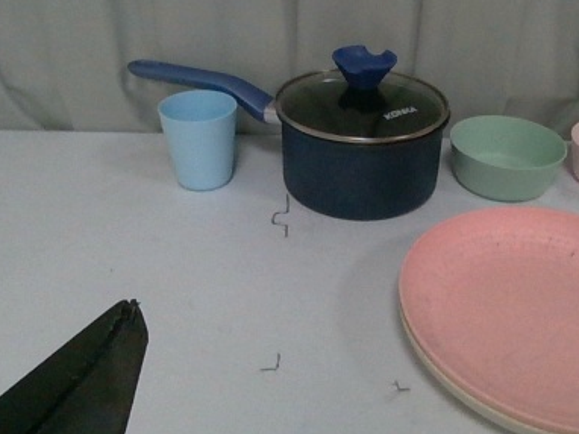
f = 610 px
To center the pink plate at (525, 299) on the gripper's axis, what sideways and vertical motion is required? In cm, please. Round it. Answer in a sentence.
Go 15 cm to the right and 25 cm down.
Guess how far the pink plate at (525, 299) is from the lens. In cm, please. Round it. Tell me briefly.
Somewhere near 47 cm.
